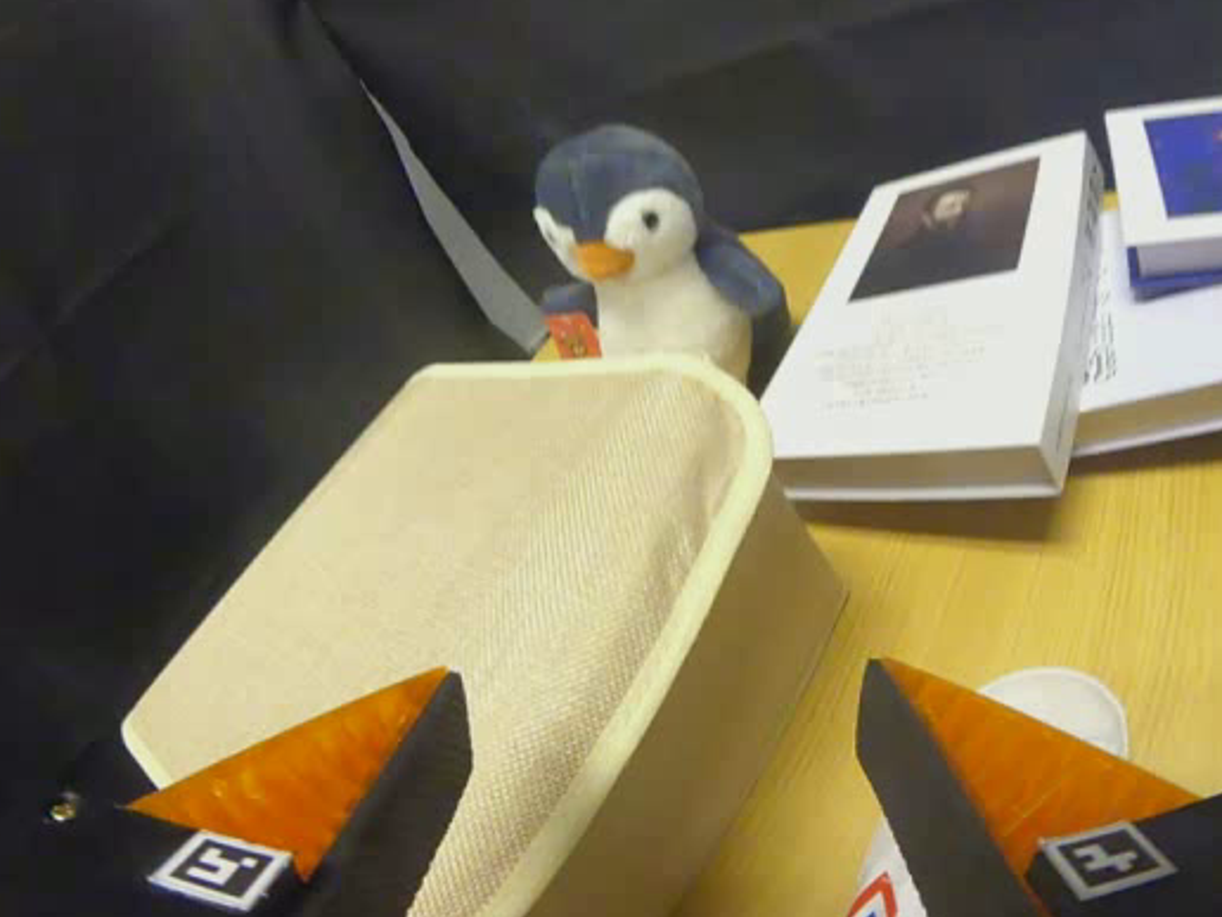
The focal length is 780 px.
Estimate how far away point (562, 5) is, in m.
0.687
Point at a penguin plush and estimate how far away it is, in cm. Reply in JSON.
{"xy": [671, 287], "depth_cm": 46.2}
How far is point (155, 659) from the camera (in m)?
0.739
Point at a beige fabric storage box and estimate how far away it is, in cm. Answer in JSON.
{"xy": [543, 541], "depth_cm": 24.9}
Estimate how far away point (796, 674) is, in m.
0.308
